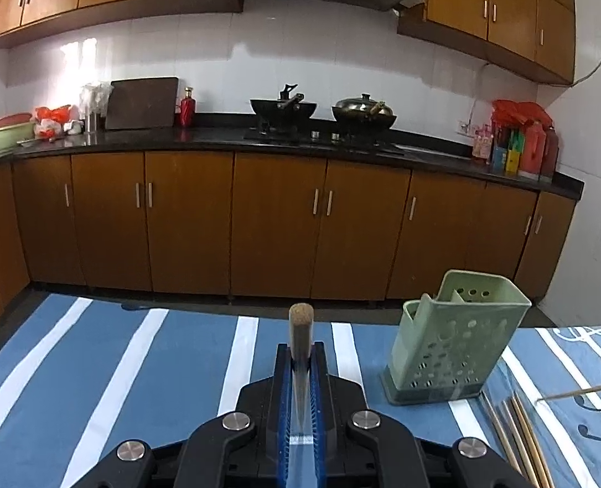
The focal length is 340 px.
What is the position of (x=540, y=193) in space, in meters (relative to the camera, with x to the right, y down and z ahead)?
(1.303, -0.297, 1.518)

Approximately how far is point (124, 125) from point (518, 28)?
90.26 inches

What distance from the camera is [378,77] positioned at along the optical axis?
178.4cm

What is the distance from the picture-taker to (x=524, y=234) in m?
1.606

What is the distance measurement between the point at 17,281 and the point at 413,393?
6.128 ft

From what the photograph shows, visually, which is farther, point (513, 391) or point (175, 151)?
point (175, 151)

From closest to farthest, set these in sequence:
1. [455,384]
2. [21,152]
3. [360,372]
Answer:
[455,384], [360,372], [21,152]

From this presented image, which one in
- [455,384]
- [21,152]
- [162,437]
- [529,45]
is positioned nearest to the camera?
[162,437]

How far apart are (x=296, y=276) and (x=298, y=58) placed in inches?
47.00

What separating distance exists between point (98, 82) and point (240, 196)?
3.944 feet

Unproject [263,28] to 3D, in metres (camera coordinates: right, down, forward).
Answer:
(-0.202, -1.204, 1.624)

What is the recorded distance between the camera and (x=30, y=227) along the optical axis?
132.6cm

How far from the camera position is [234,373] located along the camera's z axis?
370mm

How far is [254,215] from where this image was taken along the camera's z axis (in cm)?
144.2

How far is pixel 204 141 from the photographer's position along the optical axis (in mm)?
1335

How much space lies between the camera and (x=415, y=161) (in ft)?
4.659

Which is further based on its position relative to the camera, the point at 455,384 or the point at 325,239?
the point at 325,239

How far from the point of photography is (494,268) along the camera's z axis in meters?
1.675

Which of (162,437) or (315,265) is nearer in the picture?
(162,437)

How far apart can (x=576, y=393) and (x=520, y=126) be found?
74.84 inches

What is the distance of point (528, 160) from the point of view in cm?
166.5

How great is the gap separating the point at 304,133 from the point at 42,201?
51.84 inches

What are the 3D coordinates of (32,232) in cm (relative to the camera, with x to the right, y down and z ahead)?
(-134.8, -8.5, 133.8)
